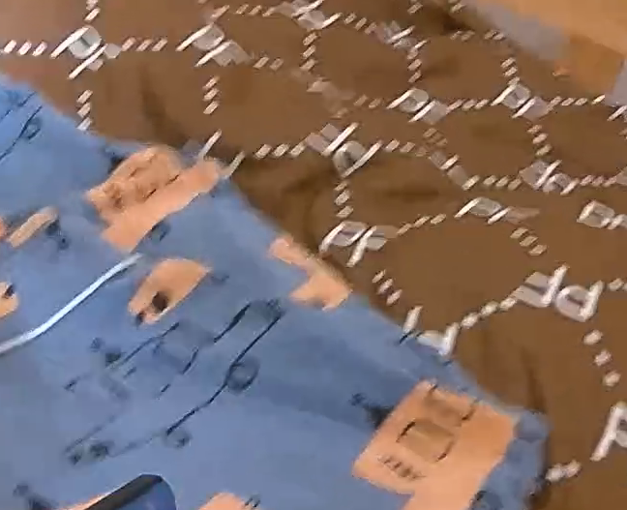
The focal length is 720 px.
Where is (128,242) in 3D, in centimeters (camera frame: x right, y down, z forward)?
(-8.1, -0.6, 30.8)

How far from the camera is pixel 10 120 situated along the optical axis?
33.5 cm

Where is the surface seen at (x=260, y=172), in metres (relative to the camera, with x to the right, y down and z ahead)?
(-0.027, -0.042, 0.370)

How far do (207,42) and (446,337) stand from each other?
0.23 metres

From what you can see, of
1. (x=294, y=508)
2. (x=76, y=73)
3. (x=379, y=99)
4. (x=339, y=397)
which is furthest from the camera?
(x=379, y=99)

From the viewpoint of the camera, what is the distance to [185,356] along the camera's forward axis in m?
0.26

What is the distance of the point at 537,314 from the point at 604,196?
6.58 inches

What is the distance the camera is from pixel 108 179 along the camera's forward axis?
1.074 ft

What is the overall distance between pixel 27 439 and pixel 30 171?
158 mm

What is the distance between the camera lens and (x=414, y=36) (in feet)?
1.62

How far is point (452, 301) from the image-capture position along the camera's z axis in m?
0.29

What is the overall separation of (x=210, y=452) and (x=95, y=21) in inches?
10.91

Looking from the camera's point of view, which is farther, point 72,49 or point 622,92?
point 622,92

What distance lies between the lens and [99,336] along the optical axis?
10.29 inches

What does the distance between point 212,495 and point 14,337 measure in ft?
0.33

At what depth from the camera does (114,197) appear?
32.4cm

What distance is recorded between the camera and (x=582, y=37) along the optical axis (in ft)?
1.66

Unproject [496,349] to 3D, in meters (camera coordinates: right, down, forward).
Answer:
(0.071, 0.037, 0.275)

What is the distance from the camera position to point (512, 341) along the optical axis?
27.6cm

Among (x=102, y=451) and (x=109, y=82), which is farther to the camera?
(x=109, y=82)

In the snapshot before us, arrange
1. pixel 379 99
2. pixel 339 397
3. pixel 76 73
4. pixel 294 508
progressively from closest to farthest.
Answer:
pixel 294 508, pixel 339 397, pixel 76 73, pixel 379 99

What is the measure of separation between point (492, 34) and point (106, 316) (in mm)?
377

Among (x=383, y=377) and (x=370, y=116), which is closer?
(x=383, y=377)
